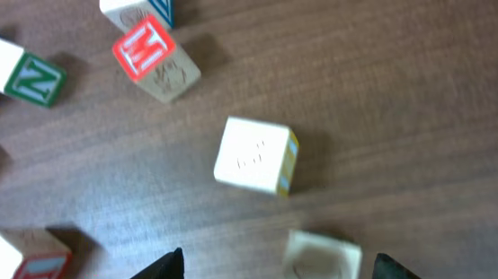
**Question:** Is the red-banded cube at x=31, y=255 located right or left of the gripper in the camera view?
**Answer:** left

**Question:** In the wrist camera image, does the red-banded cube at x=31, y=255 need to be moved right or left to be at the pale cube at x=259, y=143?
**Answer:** right

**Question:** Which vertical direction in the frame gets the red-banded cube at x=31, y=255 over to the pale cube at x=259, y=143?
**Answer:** up

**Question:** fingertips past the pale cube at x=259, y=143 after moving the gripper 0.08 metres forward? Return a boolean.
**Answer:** true

